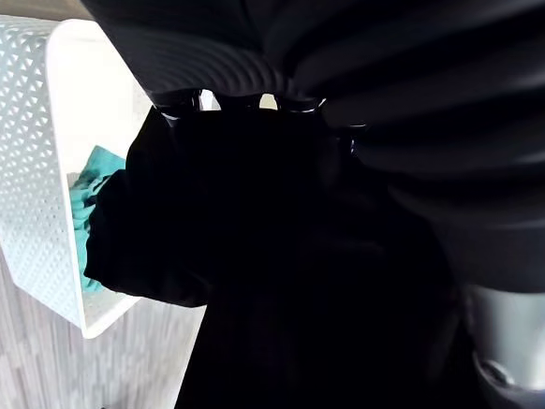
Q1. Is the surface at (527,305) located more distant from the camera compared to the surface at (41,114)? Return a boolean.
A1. False

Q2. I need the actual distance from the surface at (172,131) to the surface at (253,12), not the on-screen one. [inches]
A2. My estimate is 3.7 inches.

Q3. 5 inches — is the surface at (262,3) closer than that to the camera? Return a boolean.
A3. True

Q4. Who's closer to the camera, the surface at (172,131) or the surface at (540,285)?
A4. It looks like the surface at (540,285) is nearer.

